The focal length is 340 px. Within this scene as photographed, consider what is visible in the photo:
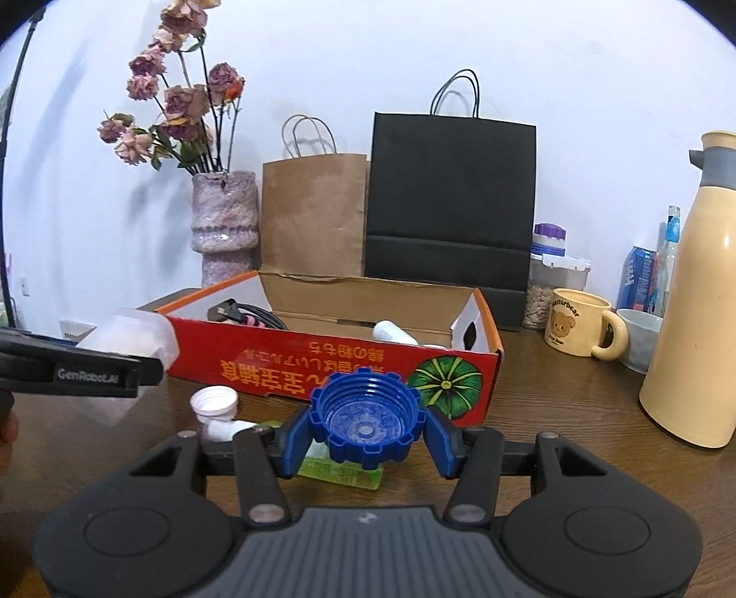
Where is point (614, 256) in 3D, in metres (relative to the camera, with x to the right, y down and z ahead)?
(0.493, -0.153, 0.547)

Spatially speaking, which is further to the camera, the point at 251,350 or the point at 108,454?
the point at 251,350

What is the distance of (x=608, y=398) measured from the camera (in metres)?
0.32

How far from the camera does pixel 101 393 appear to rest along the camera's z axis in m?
0.13

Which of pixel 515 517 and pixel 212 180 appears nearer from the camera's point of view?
pixel 515 517

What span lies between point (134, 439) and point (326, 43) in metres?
0.74

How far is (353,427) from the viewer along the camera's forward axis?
145mm

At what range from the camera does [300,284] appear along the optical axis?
509 mm

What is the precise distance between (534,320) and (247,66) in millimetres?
778

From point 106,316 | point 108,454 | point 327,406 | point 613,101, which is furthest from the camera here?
point 106,316

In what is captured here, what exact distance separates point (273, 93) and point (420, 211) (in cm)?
42.2

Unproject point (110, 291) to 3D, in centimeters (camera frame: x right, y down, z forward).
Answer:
(-79.2, -12.4, 82.0)

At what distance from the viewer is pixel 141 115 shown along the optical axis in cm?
61.7

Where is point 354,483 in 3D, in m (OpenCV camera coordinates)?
(-0.009, 0.098, 0.208)

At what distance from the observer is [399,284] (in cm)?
47.6

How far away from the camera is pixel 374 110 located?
1.794 feet

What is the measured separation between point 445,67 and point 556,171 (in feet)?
0.94

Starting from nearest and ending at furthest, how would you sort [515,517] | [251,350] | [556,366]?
[515,517], [251,350], [556,366]

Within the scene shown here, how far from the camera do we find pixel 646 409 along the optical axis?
277 millimetres

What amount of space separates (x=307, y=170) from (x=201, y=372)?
0.41m

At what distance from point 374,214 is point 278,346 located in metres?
0.31

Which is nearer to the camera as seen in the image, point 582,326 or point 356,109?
point 582,326

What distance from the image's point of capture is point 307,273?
59.7cm
